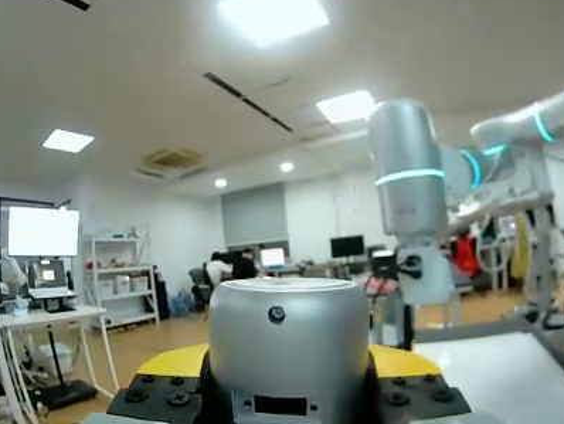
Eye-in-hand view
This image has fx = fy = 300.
Q: What distance separates the spot at pixel (101, 159) from the camera? Use meters. Return JSON.
A: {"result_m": 3.86}
Q: Please report the distance between the lens and the spot at pixel (255, 226). Use meters. Return JSON.
A: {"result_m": 5.65}
Q: distance the spot at pixel (255, 226) and the spot at pixel (496, 91)
Use meters. Return JSON.
A: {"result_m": 4.58}
Q: What's the distance between the spot at pixel (101, 159) and the spot at pixel (377, 13)? Use meters. Return JSON.
A: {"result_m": 4.03}
Q: Tell me the distance from the viewpoint to the spot at pixel (308, 37). Use meters. Return JSON.
A: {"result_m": 2.11}
Q: what is distance of the spot at pixel (496, 91) to the camera
Use meters. Return JSON.
A: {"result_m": 2.76}
Q: The spot at pixel (308, 37) to the spot at pixel (160, 176), how far? Use meters. Return JSON.
A: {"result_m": 3.82}
Q: What's the depth of the spot at pixel (377, 13) in this frame? Use meters. Return JSON.
A: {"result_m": 1.81}
